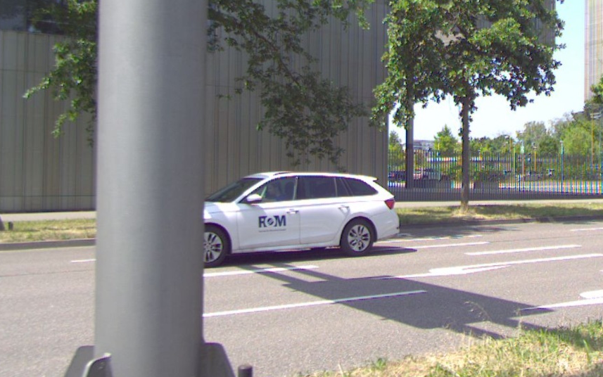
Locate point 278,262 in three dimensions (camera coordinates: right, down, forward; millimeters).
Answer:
(-300, 1072, 10652)

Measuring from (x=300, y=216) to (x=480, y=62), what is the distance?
10470 mm

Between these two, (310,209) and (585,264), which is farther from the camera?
(310,209)

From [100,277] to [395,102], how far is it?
1405 cm

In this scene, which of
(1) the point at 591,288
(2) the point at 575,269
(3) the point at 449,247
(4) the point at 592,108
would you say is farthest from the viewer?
(4) the point at 592,108

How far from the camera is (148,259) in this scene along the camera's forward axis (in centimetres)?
1151

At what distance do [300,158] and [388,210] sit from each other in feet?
47.5

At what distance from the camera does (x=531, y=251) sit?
11.3 metres

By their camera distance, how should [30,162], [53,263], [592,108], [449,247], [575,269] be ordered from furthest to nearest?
[592,108]
[30,162]
[449,247]
[53,263]
[575,269]

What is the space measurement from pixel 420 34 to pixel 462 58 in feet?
8.97

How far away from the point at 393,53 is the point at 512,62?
4.33m

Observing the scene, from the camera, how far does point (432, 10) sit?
20461mm

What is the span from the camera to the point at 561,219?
19254 mm

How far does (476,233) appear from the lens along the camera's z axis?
15225mm

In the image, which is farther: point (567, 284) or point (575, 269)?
point (575, 269)

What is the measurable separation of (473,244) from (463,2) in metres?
10.2

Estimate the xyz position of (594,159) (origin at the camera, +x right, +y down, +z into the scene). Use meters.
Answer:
(14.91, -1.40, 33.57)

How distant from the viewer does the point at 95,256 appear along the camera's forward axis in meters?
12.3

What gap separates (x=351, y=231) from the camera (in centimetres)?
1210

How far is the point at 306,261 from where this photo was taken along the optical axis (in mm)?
10947

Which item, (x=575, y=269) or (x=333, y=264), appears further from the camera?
(x=333, y=264)

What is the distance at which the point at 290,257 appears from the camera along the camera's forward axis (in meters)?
11.4

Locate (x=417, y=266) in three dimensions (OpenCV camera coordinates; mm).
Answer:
(1695, 1078, 9915)
